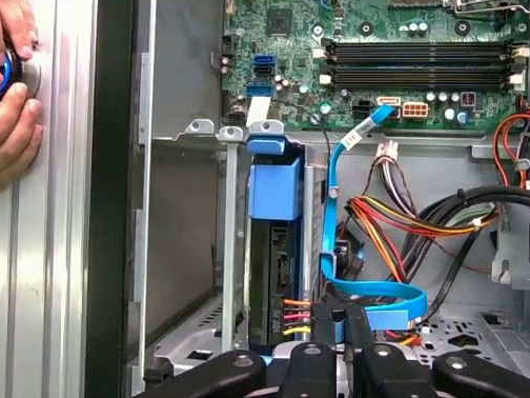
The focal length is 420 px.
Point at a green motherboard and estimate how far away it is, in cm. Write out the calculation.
Position in the image: (350, 37)
Edge pixels: (225, 17), (528, 17)
Size in the image = 528 - 225 = 303 px
True size ≈ 24.2 cm
Distance from the camera = focal length · true size / size in the image = 420 · 24.2 / 303 = 33.5 cm
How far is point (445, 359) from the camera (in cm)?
10.6
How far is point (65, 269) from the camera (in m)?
0.391
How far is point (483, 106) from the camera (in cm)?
32.0
